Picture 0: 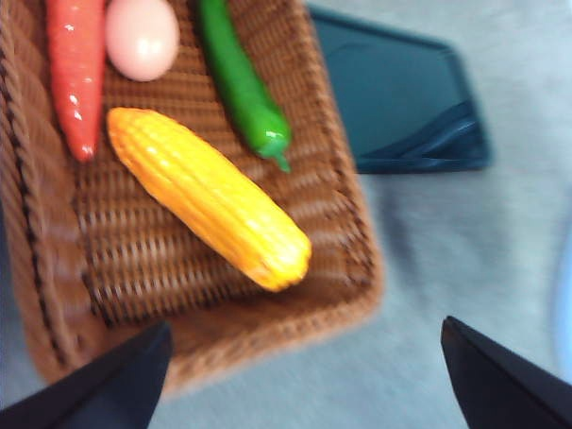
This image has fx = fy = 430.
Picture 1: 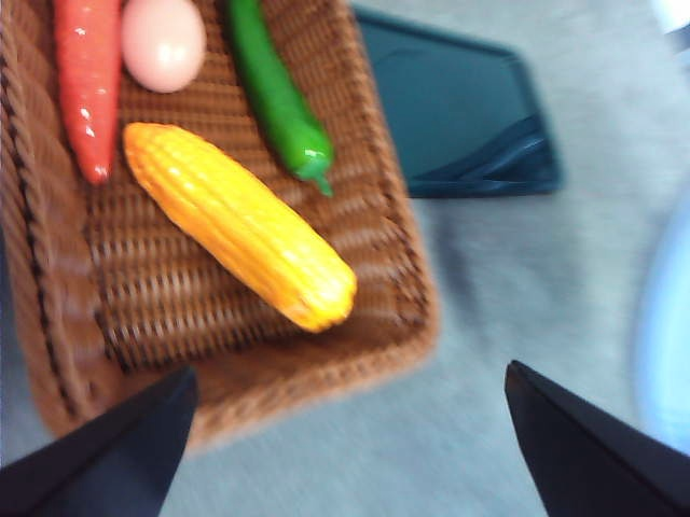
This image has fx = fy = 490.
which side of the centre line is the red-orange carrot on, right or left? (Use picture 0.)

Left

